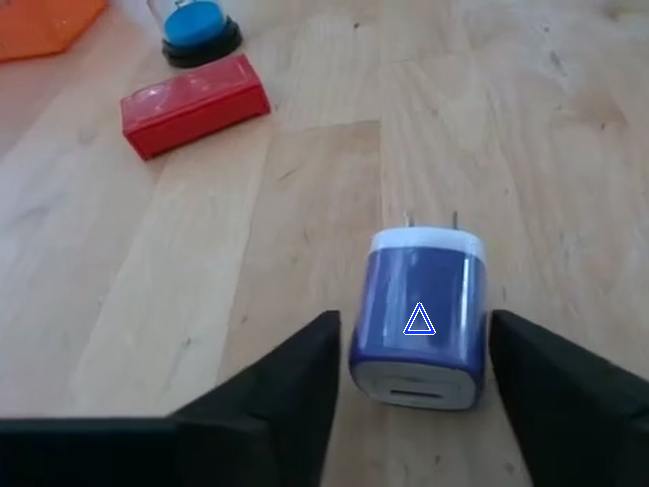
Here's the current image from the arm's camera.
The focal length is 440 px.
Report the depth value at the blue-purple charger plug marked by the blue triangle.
9.0 centimeters.
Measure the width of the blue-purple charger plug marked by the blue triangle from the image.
2.7 centimeters.
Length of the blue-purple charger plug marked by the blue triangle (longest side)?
4.2 centimeters.
